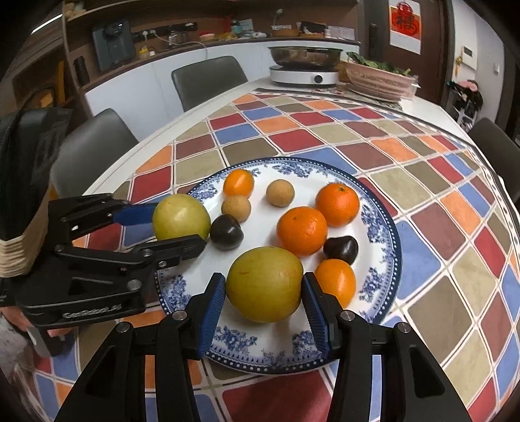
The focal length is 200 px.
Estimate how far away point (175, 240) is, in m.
0.12
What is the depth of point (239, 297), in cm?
10.4
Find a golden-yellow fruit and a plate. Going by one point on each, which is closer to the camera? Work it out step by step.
Golden-yellow fruit: at (237, 205), depth: about 17.5 cm
Plate: at (244, 345), depth: about 11.3 cm
Compare the depths: 11.3 < 17.5
Closer: plate
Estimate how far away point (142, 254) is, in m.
0.10
